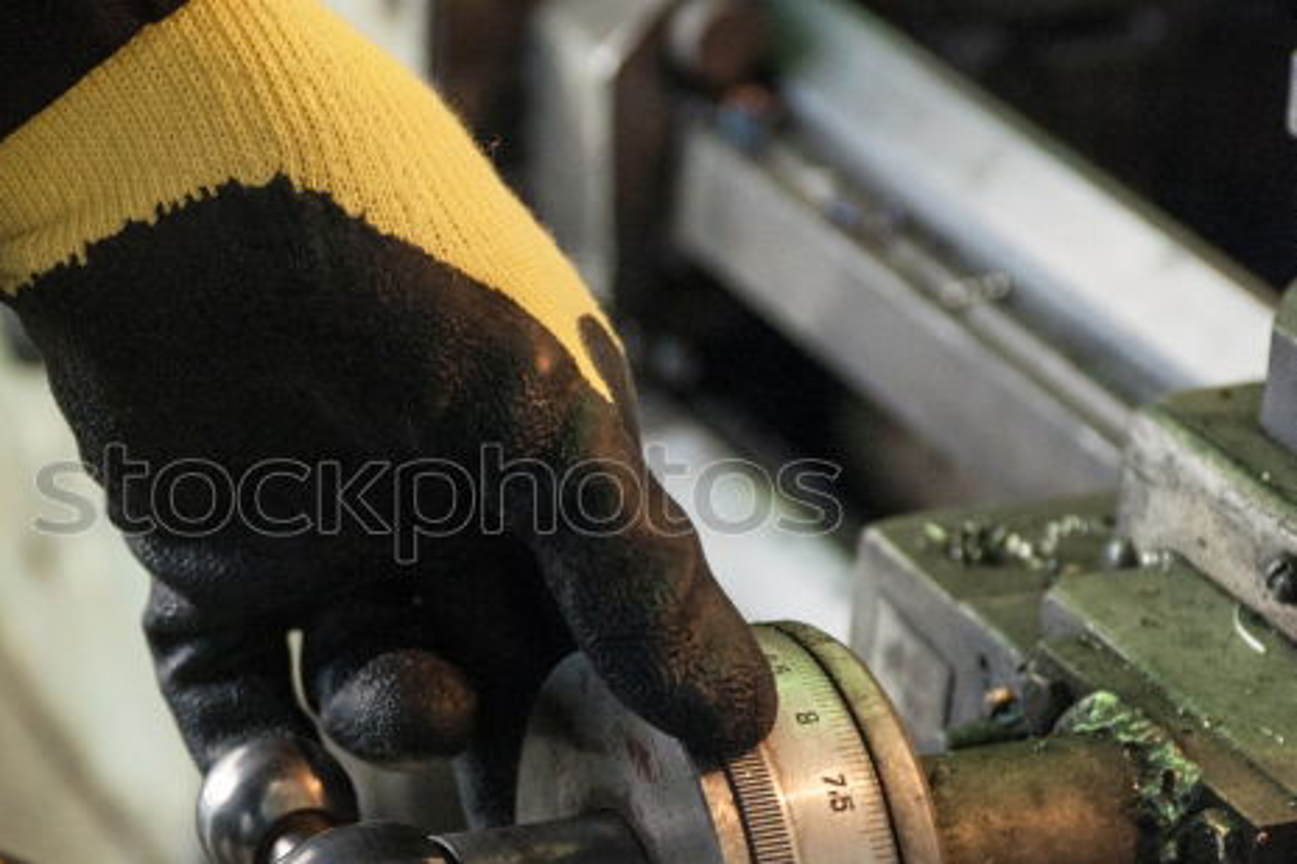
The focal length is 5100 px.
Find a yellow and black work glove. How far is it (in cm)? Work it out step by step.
Position in the image: (342, 398)
Endpoints: (99, 71), (703, 750)
Span in the image = √((703 - 99)² + (750 - 71)²) = 909 px
Real span ≈ 17.3 cm
Depth = focal length · real span / span in the image = 5100 · 17.3 / 909 = 97.1 cm
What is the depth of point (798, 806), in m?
0.894
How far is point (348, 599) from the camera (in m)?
1.005
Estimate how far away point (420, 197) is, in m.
0.961
